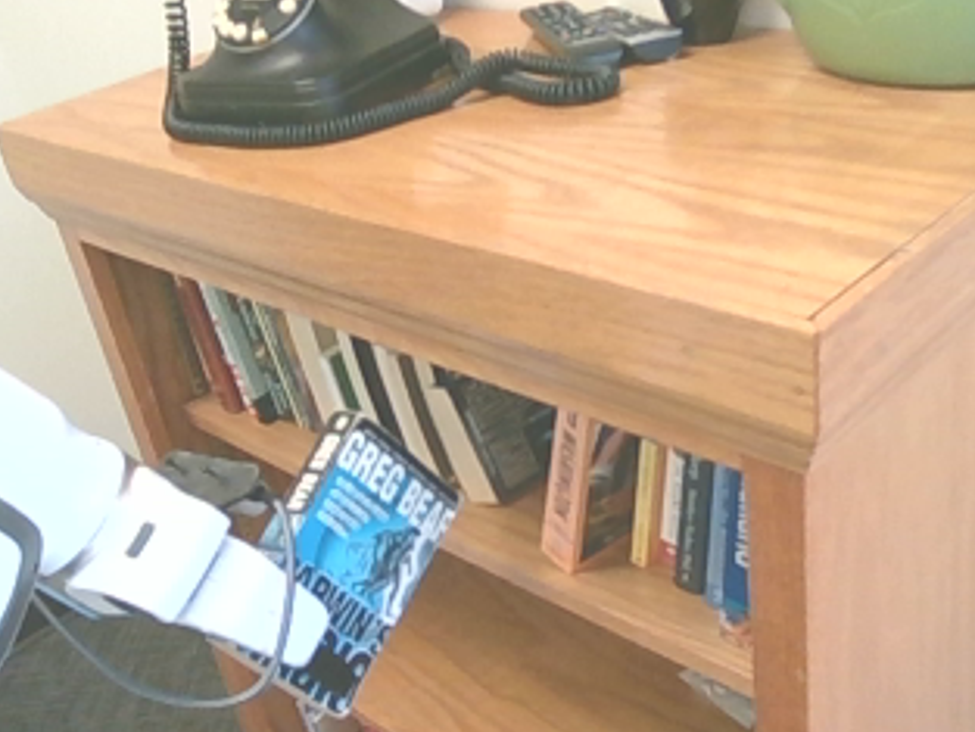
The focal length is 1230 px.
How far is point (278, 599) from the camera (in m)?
0.658
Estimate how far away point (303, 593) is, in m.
0.668
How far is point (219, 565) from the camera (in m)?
0.651
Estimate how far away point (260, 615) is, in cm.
65.1
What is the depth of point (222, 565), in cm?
65.1
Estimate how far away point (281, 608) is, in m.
0.659
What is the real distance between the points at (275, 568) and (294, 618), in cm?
2.9
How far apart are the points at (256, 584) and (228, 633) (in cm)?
2.9
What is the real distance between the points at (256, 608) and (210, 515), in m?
0.055
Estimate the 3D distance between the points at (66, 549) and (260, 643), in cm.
11.0
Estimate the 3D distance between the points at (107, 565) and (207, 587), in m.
0.054
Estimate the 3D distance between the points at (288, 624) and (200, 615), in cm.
4.7
